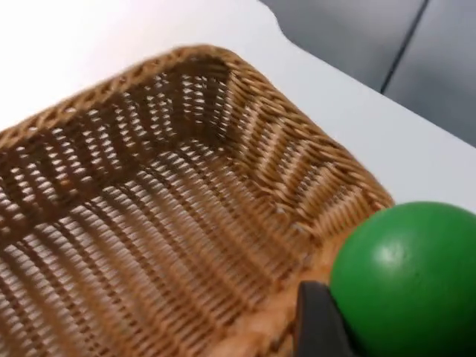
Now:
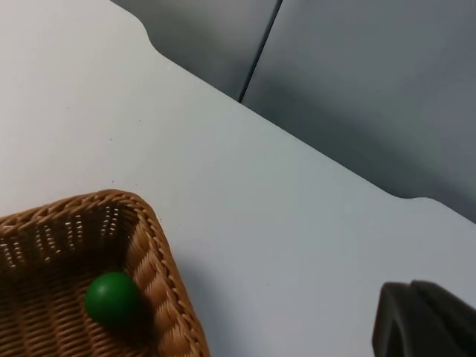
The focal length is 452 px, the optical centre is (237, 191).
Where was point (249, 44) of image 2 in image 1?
[399, 25]
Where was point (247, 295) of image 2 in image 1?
hidden
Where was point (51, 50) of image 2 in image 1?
[178, 39]
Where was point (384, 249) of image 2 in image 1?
out of view
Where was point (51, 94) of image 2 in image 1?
hidden
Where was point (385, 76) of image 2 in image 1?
out of view
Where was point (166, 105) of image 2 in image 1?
[298, 97]
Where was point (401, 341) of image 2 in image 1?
on the gripper
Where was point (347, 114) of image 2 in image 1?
out of view
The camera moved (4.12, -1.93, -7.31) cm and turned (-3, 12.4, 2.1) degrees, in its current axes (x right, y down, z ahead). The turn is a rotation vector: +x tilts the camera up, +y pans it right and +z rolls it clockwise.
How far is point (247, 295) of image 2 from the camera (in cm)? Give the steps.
In image 1: hidden, so can't triangulate
Depth ≈ 45.0 cm
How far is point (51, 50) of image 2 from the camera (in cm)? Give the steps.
In image 1: (178, 39)
Lens distortion: small
With the camera's turn undone = (178, 39) rotated by (3, -12.4, -2.1) degrees = (65, 7)
Shift in y = 7 - 50 = -43 px
Pixels from centre = 7 - 191 = -184 px
Depth = (focal length * move down - pixels from centre * move ahead) / shift = (452 * (-1.93) - (-184) * (-7.31)) / (-43) = (-872.36 - 1345.04) / (-43) = -2217.4 / (-43) = 51.6 cm
